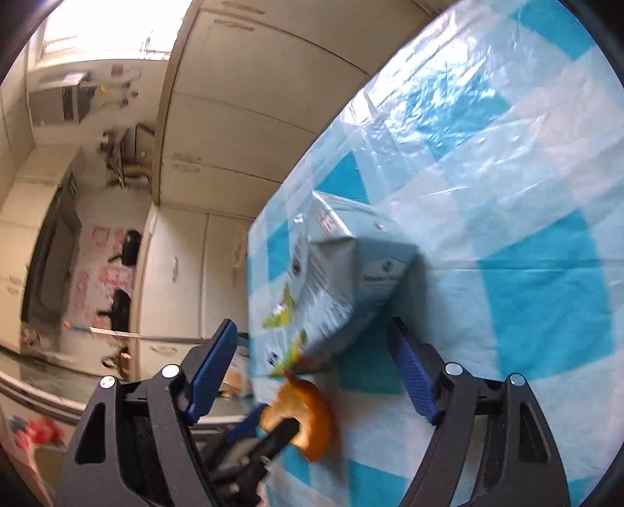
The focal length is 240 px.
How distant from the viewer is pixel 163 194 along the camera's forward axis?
1151 mm

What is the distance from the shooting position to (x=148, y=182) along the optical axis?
143.1 cm

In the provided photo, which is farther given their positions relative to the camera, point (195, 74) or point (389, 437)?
point (195, 74)

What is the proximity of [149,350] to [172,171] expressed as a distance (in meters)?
0.90

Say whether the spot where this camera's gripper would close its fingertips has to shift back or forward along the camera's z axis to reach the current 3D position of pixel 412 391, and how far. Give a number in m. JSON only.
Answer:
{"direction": "back", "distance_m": 0.049}

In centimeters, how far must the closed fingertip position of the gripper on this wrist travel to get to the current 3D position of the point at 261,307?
17.7

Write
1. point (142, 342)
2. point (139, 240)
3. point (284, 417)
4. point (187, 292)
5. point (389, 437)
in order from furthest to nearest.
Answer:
point (139, 240) → point (187, 292) → point (142, 342) → point (284, 417) → point (389, 437)

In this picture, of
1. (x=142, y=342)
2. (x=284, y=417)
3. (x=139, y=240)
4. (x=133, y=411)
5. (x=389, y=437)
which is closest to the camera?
(x=133, y=411)

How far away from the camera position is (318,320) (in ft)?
0.39

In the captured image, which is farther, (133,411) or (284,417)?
(284,417)

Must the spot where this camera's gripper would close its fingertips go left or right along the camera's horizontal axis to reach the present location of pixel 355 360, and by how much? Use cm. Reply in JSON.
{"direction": "right", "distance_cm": 2.7}

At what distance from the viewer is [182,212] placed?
50.26 inches

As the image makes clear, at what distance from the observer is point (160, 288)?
1.05 metres

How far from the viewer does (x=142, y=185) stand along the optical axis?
57.04 inches

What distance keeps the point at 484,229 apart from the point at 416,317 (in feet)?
0.18

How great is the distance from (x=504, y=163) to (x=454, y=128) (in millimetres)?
38

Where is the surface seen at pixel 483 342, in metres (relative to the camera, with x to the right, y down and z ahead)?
(0.074, 0.035, 0.079)

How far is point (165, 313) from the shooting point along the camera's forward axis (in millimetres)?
1024

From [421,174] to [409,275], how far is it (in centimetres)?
5.8

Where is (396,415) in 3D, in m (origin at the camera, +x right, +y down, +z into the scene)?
(0.047, 0.087, 0.109)

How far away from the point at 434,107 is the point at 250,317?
324 millimetres

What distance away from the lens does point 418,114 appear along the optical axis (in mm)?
120

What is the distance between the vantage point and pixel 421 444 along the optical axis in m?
0.09

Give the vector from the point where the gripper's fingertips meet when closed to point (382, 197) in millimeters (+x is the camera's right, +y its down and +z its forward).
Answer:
(43, -77, 15)

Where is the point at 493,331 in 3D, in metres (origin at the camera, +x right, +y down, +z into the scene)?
(0.076, 0.029, 0.076)

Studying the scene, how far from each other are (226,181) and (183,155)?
0.945ft

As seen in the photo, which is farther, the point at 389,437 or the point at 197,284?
the point at 197,284
